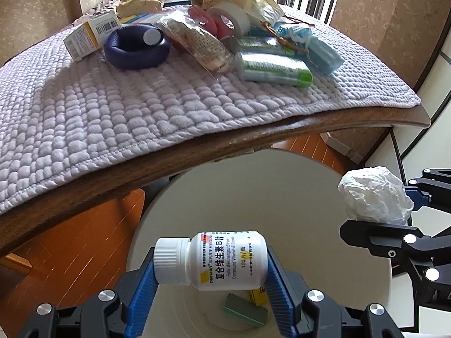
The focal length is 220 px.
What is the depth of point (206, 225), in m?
0.23
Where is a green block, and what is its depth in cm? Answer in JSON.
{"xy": [245, 309], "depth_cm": 37.7}
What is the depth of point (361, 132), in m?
1.05
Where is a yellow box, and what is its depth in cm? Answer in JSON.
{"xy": [258, 295], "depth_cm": 38.8}
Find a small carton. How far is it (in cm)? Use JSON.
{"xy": [91, 35], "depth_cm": 14.5}
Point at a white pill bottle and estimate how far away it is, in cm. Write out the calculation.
Pixel: (214, 261)
Endpoints: (153, 261), (267, 261)
Span in the image = 267 - 153 = 114 px
Real span ≈ 5.2 cm
Depth = focal length × real span / span in the image = 220 × 5.2 / 114 = 10.0 cm
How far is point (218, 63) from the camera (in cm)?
15.3
